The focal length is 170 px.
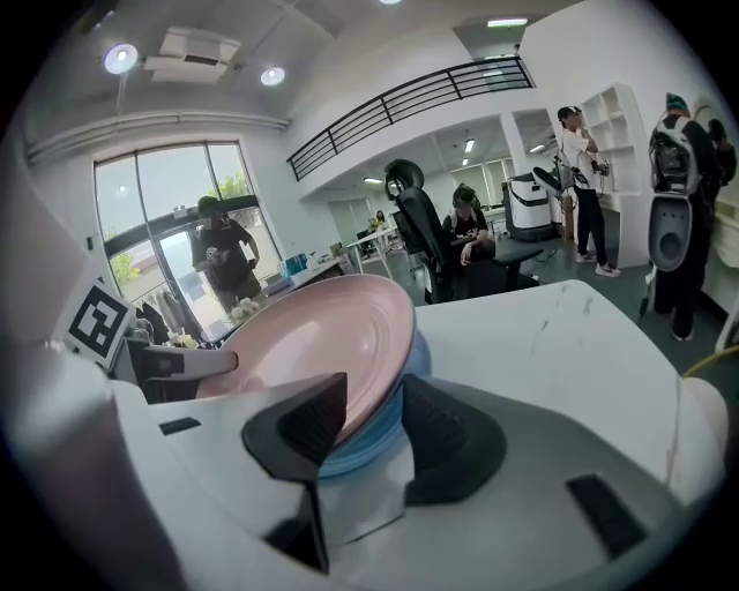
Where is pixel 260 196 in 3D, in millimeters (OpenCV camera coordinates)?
(-2830, -2318, 3520)

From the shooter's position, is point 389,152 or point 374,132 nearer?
point 374,132

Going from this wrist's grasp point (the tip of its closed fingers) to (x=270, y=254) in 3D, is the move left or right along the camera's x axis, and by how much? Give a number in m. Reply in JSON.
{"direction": "left", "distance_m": 2.656}

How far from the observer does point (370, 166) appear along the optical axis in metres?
4.158

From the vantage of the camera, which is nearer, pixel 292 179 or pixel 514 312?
pixel 514 312

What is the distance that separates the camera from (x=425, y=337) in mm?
250

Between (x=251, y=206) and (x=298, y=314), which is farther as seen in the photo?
(x=251, y=206)

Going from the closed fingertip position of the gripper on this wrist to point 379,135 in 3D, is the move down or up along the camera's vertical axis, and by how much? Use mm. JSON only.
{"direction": "up", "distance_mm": 3317}

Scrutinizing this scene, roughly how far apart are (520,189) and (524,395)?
318.0cm

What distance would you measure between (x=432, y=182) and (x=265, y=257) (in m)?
6.177

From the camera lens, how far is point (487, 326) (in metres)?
0.224

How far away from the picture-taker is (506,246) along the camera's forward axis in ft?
7.797

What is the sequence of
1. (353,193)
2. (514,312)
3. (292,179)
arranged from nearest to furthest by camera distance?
(514,312)
(292,179)
(353,193)

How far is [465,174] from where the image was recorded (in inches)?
221.06

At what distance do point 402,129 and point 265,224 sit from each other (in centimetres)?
385.6

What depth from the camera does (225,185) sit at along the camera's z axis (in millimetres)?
2935

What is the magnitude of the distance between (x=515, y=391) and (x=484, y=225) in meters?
1.708

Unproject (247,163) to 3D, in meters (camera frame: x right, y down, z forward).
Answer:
(-3.200, -3.200, 3.187)

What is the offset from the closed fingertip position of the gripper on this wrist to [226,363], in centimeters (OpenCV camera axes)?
(-15.7, 2.7, 4.3)

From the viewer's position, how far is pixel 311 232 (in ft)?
15.834

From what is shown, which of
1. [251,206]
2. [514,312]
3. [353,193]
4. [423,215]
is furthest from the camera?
[353,193]

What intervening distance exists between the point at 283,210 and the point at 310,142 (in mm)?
1966

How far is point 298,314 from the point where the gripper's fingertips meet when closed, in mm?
194

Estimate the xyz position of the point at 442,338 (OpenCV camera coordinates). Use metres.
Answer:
(0.096, 0.069, 0.236)

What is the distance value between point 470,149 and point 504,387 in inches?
238.04

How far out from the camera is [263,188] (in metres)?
3.536

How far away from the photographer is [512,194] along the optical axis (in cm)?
212.3
